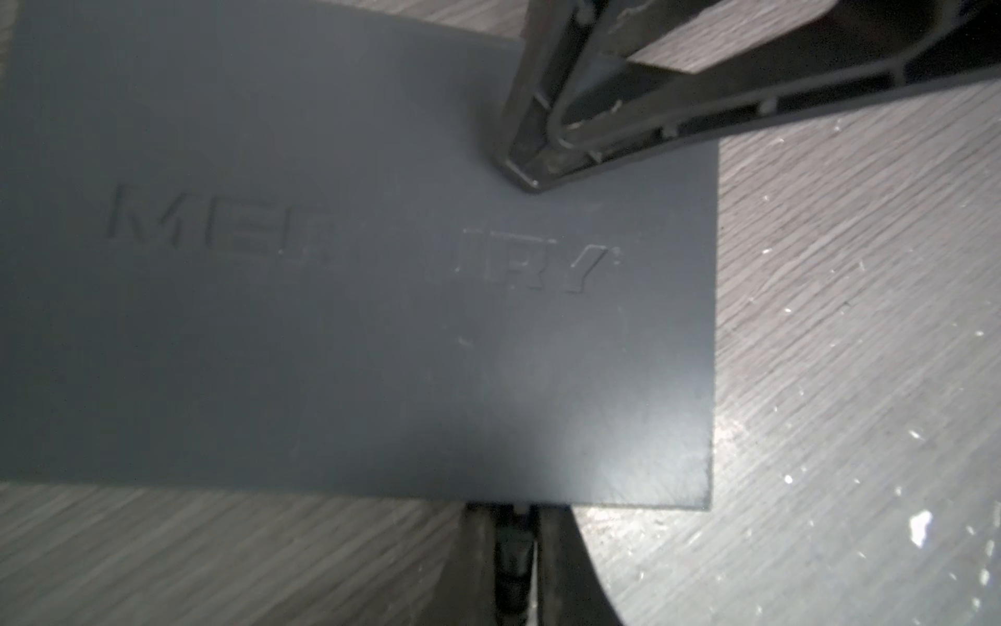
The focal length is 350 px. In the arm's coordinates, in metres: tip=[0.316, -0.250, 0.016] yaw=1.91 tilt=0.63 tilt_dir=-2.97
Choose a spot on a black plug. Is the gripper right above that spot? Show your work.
Black plug: pixel (511, 546)
Spot straight below the gripper: (509, 501)
Error right in the image ≈ -0.001 m
Error up in the image ≈ -0.005 m
Image right, in the arm's axes = (cos(yaw), sin(yaw)) = (cos(1.91), sin(1.91)) = (-0.333, 0.943)
Image up, in the arm's axes = (-sin(yaw), cos(yaw)) = (-0.943, -0.333)
Move = error right × image right + error up × image up = -0.001 × (-0.333, 0.943) + (-0.005) × (-0.943, -0.333) = (0.005, 0.001) m
Target = tip + move = (0.316, -0.250) + (0.005, 0.001) = (0.321, -0.249) m
Length of the move = √(0.005² + 0.001²) = 0.005 m
Lined up (within 0.02 m)? 0.005 < 0.02, so yes
